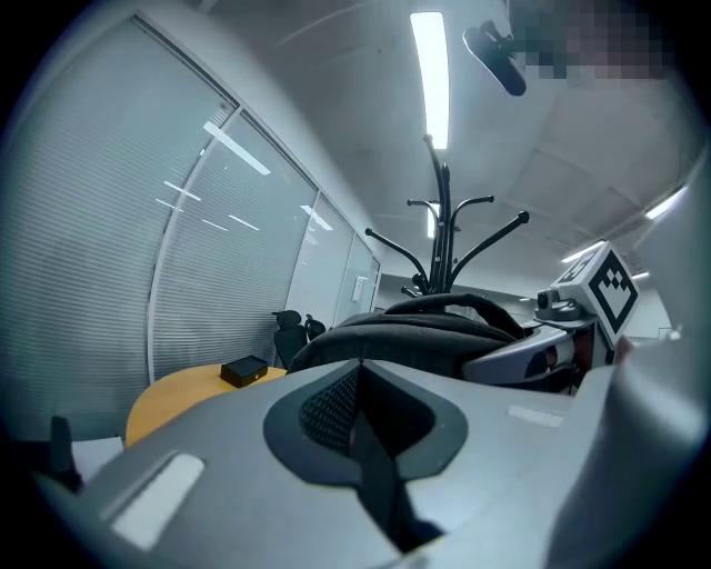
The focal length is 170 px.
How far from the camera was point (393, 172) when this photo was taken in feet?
8.037

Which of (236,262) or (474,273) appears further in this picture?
(474,273)

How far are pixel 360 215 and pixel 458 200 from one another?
1.963 meters

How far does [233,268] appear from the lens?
99.3 cm

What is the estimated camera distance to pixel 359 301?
3.328m

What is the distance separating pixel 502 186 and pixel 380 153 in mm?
2137

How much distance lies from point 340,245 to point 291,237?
3.003 ft

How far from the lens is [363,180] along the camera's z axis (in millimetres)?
2625

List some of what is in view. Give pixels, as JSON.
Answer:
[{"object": "thin dark strap", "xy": [361, 428]}]

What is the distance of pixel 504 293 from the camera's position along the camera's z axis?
3.489m

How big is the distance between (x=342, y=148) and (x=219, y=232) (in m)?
1.916

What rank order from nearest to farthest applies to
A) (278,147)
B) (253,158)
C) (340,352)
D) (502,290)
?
(340,352)
(253,158)
(278,147)
(502,290)

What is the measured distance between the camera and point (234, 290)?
1.025m

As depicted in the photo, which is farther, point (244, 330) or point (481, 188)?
point (481, 188)

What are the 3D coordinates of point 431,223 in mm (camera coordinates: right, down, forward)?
(1292, -991, 2688)

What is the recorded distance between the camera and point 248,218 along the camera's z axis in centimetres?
102.5

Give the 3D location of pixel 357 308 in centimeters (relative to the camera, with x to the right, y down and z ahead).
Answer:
(0.0, 54.0, 324.3)

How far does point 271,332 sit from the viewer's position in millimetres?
1386
